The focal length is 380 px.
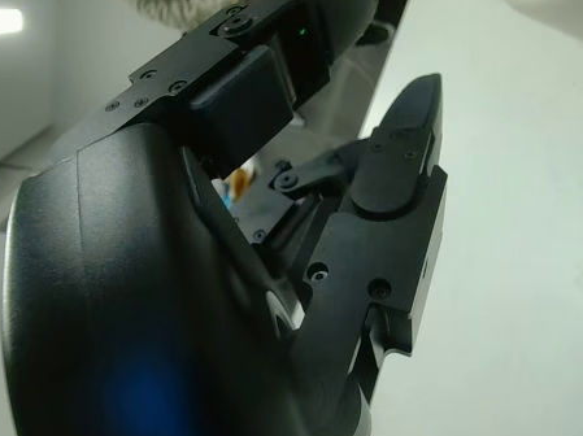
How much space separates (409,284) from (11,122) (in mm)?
4658

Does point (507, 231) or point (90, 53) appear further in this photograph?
point (90, 53)

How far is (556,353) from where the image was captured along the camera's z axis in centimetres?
28.2

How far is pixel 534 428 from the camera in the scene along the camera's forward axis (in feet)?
0.937

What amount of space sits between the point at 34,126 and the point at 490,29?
473.9 cm

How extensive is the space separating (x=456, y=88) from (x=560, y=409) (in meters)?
0.342

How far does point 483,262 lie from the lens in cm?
36.3

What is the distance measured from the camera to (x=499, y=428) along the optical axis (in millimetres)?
314

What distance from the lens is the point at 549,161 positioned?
0.319 metres

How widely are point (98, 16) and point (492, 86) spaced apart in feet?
14.611

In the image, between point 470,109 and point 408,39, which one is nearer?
point 470,109

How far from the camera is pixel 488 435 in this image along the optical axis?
32.2cm

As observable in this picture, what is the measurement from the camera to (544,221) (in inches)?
12.29

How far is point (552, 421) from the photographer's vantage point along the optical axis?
274 millimetres

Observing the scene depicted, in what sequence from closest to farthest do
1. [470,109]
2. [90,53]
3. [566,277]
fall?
[566,277] → [470,109] → [90,53]

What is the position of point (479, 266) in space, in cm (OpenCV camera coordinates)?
(18.2, 4.7, 36.7)

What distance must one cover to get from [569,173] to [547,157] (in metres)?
0.026

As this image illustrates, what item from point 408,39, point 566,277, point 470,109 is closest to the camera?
point 566,277

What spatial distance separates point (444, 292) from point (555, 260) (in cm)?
12.5

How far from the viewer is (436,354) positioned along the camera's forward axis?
1.306 feet

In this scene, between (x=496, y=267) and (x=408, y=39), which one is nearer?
(x=496, y=267)

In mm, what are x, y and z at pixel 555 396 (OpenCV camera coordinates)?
(196, 133, 276)

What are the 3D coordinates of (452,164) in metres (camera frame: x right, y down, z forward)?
(0.182, -0.061, 0.431)
